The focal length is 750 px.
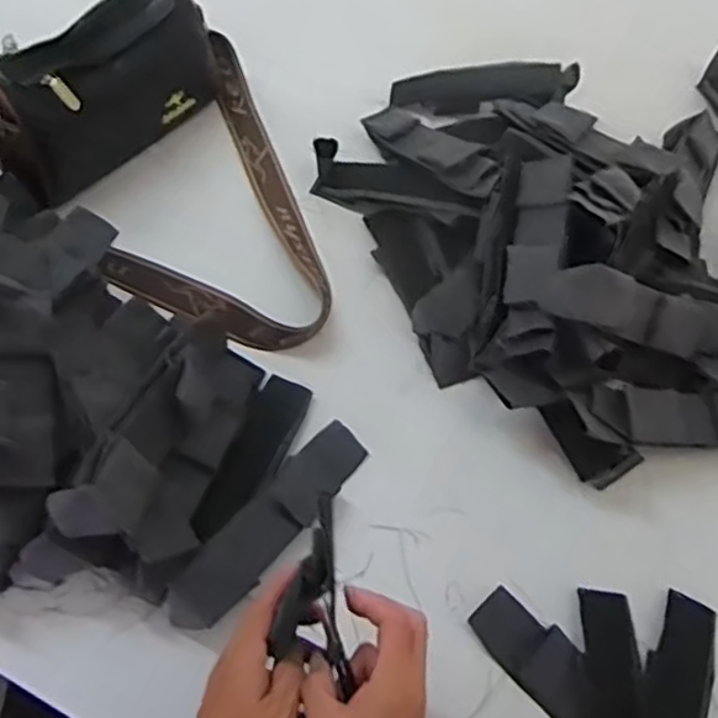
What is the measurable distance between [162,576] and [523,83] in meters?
0.615

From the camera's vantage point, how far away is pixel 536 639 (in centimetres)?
57.0

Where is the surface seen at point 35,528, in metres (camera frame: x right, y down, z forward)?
(-0.231, 0.121, 0.533)

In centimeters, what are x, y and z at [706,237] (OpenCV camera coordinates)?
(36.4, -12.7, 78.3)

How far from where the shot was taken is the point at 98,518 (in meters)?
0.515

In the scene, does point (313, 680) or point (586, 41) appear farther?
point (586, 41)

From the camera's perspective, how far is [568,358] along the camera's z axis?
24.29 inches

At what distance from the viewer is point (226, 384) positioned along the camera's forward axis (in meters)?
0.626

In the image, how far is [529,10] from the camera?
1.057 metres

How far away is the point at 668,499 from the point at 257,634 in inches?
15.22

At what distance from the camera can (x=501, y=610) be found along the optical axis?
22.95 inches

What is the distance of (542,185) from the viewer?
67.4cm

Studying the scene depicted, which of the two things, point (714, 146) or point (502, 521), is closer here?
point (502, 521)

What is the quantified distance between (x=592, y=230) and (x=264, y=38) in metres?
0.589

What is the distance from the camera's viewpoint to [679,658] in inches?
22.20

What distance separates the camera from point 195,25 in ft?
2.471

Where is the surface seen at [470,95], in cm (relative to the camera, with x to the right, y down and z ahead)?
(12.4, -29.2, 82.9)

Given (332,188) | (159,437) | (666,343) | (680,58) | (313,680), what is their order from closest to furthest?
(313,680)
(159,437)
(666,343)
(332,188)
(680,58)

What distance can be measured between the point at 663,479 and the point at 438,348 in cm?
22.6

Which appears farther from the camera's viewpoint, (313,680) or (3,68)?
(3,68)

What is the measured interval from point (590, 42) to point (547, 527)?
2.312 feet

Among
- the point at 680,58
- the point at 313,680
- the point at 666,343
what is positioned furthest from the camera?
the point at 680,58

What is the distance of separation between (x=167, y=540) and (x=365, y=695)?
7.88 inches
